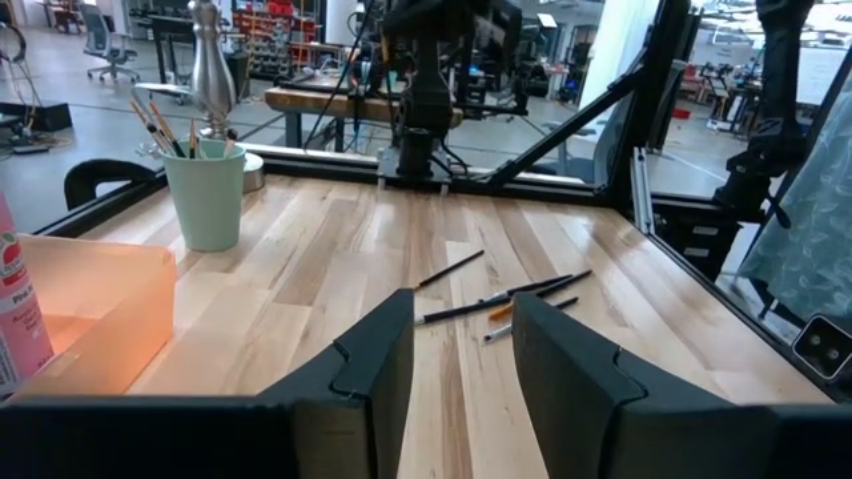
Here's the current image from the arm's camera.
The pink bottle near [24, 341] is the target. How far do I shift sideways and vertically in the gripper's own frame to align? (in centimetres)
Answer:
Left: 25.6 cm and down: 8.8 cm
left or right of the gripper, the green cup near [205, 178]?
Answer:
Left
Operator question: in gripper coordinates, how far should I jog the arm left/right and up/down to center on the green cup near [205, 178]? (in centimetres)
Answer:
Left: 23.7 cm and down: 3.0 cm
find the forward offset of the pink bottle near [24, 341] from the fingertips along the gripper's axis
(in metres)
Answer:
0.127 m
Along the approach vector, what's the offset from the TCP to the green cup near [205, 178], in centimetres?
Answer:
33.4 cm
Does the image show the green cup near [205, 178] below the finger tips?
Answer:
No
